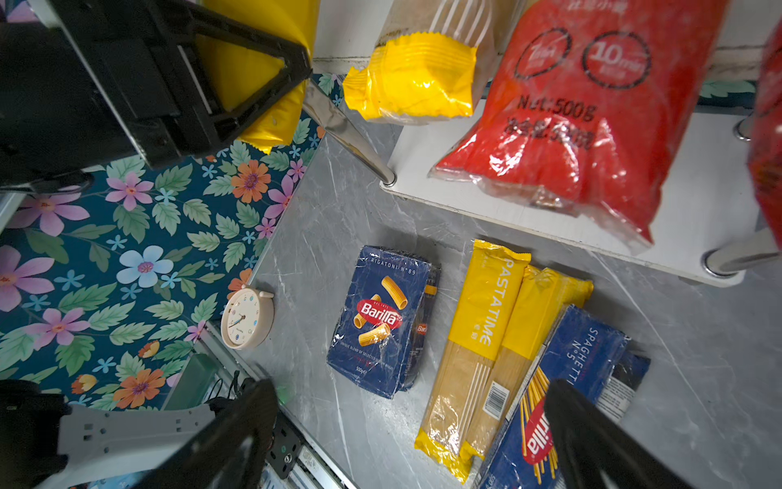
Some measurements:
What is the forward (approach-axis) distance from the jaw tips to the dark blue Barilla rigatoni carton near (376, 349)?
26.0 cm.
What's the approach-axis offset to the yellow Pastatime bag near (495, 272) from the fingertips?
30.2 cm.
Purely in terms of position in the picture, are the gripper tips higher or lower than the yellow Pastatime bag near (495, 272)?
Lower.
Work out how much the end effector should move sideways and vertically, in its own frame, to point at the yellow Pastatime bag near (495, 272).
14.1 cm to the right and 15.7 cm down.
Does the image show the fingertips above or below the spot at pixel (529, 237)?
Below.
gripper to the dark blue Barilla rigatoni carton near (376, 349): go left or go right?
Left.
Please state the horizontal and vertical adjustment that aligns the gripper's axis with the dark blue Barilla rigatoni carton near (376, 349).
5.0 cm to the left and 26.8 cm down.
